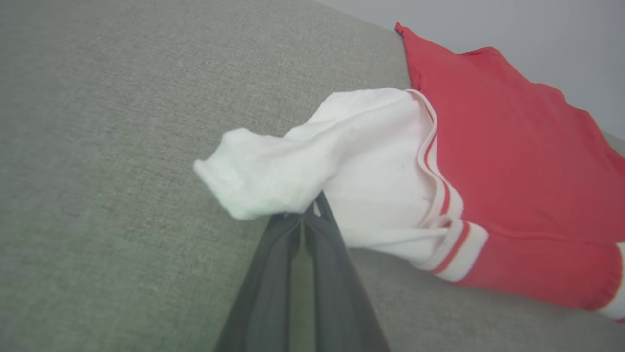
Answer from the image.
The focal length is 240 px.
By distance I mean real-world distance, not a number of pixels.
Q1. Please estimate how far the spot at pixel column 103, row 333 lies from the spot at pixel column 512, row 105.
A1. The distance is about 36.3 cm.

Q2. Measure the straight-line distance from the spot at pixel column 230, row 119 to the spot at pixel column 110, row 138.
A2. My estimate is 6.3 cm.

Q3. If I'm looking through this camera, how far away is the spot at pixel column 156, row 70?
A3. The spot at pixel column 156, row 70 sits about 15.7 cm away.

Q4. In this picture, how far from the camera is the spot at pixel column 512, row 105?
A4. About 25.0 cm from the camera.

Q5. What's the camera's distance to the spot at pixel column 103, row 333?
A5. Around 8.5 cm.

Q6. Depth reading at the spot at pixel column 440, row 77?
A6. Estimated at 24.9 cm.

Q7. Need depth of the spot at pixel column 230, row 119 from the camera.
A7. Looks like 14.8 cm.

